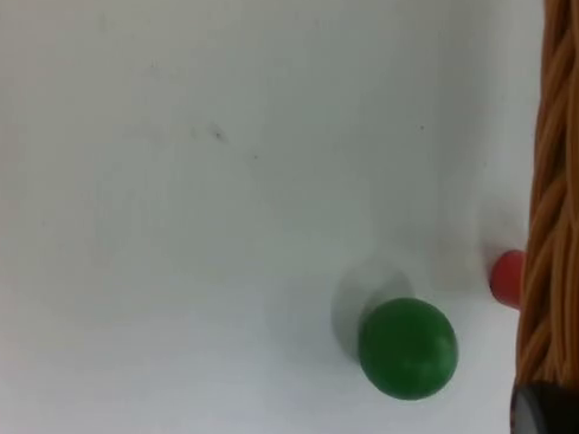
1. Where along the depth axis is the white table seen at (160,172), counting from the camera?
0.283 m.
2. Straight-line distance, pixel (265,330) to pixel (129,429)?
0.067 m.
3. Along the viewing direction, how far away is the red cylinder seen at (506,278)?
0.347 m.
